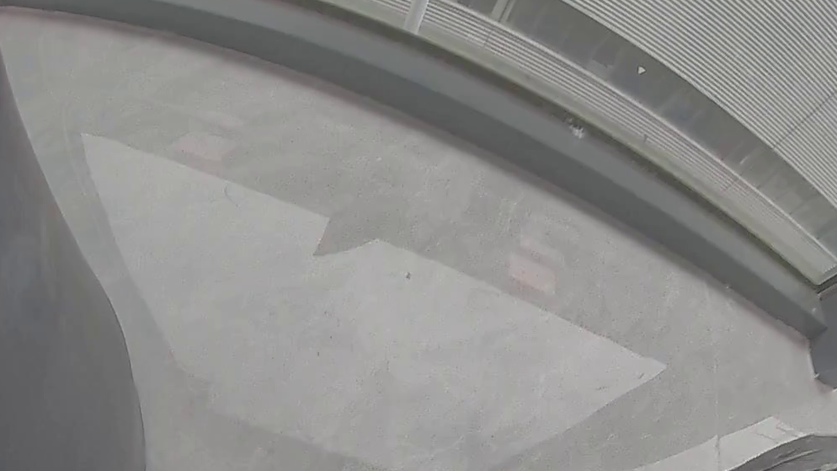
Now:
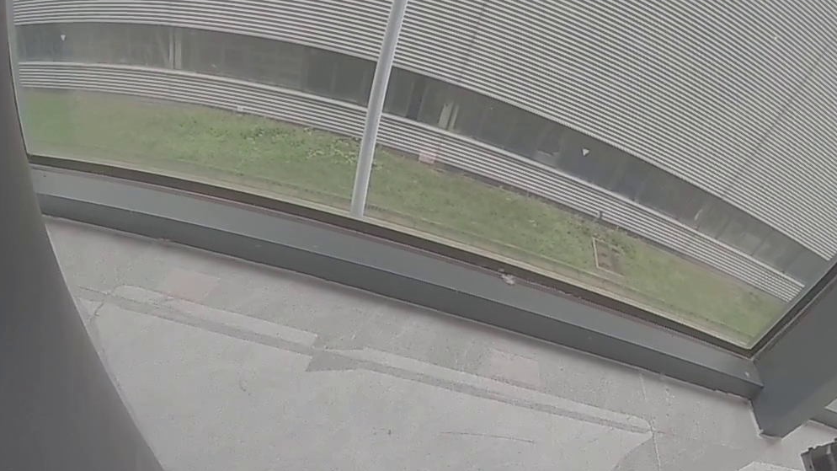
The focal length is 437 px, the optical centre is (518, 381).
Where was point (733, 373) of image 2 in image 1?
[800, 304]
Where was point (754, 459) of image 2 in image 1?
[806, 403]
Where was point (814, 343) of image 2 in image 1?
out of view
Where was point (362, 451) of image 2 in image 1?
[369, 293]
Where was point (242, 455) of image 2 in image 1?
[211, 276]
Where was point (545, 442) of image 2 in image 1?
[595, 328]
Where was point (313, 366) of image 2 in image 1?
[323, 183]
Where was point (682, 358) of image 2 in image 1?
[753, 273]
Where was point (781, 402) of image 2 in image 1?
out of view
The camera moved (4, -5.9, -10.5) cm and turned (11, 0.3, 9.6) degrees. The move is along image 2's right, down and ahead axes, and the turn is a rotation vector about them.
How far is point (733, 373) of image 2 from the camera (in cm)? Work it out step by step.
Match in image 1: (800, 304)
Lens distortion: too large to triangulate
Depth ≈ 74.0 cm
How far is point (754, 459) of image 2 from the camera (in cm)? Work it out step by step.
Match in image 1: (806, 403)
Lens distortion: too large to triangulate
Depth ≈ 69.5 cm
